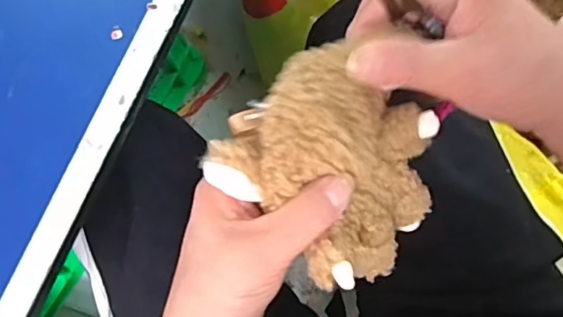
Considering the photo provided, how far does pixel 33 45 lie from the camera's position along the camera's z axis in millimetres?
374

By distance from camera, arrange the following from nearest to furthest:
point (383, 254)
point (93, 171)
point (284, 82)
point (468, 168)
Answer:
point (284, 82) → point (383, 254) → point (93, 171) → point (468, 168)

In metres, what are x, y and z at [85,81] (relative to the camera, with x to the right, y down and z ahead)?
(-0.132, -0.052, 0.366)

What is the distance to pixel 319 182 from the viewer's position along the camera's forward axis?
0.263 m

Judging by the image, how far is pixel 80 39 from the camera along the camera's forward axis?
1.218 feet

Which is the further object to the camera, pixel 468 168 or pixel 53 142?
pixel 468 168

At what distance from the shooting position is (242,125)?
0.271 m

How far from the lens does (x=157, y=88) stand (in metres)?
0.840

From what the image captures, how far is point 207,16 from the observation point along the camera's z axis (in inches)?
37.14

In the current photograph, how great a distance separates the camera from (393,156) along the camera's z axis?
0.953ft

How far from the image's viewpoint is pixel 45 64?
0.371 metres

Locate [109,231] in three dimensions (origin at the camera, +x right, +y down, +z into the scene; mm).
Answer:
(-133, 57, 420)

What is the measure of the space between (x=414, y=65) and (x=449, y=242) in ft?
0.766

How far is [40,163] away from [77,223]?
0.158 ft

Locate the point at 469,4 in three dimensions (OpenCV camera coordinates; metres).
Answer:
(0.091, -0.075, 0.263)

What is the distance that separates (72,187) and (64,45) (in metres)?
0.100

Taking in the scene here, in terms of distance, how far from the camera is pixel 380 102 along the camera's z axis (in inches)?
11.10

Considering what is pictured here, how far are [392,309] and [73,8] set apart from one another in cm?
33.7

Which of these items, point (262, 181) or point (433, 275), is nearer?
point (262, 181)

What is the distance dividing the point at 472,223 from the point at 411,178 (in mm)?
173

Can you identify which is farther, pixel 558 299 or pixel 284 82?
pixel 558 299

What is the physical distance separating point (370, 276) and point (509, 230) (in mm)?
206

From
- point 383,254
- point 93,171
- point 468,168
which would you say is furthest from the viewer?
point 468,168
